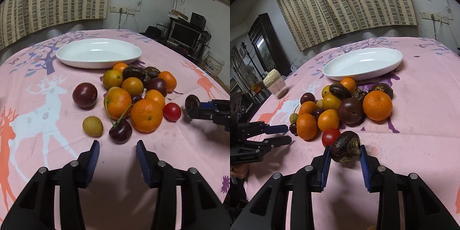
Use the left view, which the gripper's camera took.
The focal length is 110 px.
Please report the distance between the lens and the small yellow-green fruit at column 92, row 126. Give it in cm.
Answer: around 12.9 cm
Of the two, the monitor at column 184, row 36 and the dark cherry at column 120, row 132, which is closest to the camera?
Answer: the dark cherry
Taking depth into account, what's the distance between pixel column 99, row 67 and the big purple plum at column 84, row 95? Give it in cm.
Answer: around 10.1 cm
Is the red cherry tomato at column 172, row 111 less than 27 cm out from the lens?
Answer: yes
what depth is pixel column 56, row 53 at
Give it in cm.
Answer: around 23.4 cm
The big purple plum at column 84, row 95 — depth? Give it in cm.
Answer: around 15.0 cm
